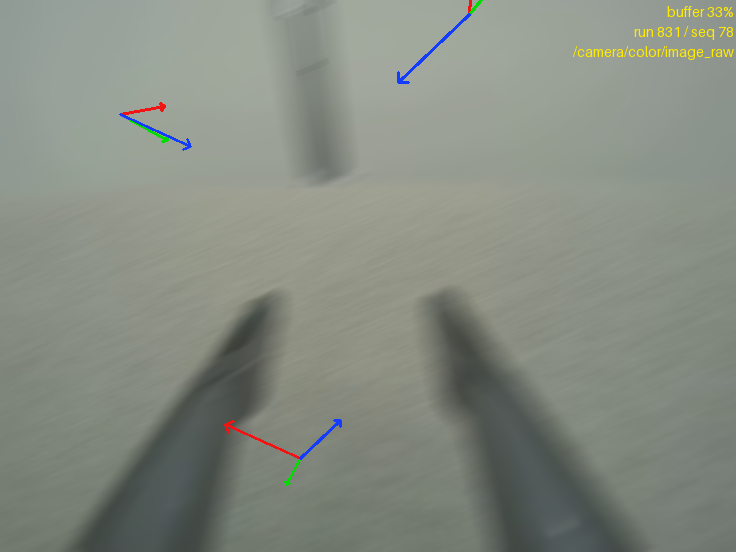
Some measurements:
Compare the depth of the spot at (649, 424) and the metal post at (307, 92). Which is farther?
It would be the metal post at (307, 92).

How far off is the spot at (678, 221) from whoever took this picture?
228 millimetres from the camera.

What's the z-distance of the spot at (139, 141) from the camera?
Its depth is about 641 millimetres.

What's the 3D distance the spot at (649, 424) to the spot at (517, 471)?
roughly 94 millimetres

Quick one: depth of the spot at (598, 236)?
It's about 216 millimetres away.

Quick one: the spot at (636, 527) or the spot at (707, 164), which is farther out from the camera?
The spot at (707, 164), by depth.

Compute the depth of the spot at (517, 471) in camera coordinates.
I'd say 64 millimetres.

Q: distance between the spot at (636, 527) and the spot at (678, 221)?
roughly 192 millimetres

